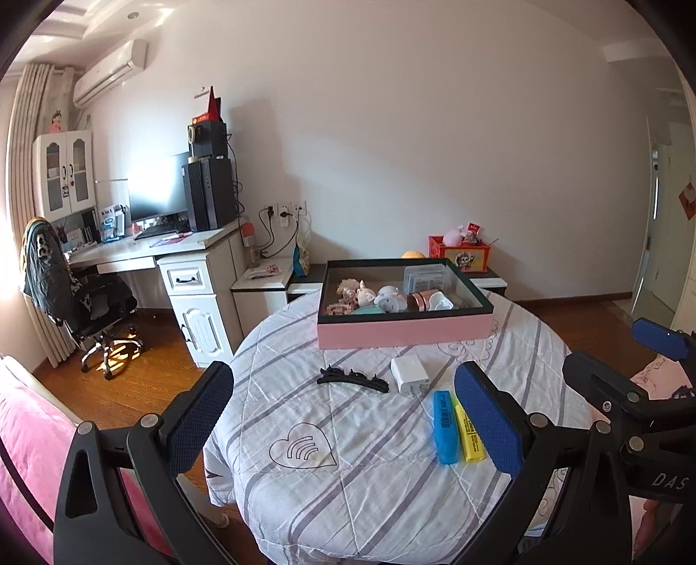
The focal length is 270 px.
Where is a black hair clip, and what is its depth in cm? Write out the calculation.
Position in the image: (332, 373)
Edges: (321, 374), (388, 383)
Apparent size = √((388 - 321)² + (383 - 374)²) = 68 px
True size ≈ 8.7 cm
Depth = focal length × true size / apparent size = 270 × 8.7 / 68 = 34.5 cm
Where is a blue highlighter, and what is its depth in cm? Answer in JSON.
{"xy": [443, 410], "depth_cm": 26.6}
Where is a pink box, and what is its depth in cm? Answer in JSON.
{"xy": [470, 320], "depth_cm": 38.7}
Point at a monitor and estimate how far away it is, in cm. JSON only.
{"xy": [155, 185], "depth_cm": 129.4}
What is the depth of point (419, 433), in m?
0.252
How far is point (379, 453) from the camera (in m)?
0.233
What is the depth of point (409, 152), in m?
1.380
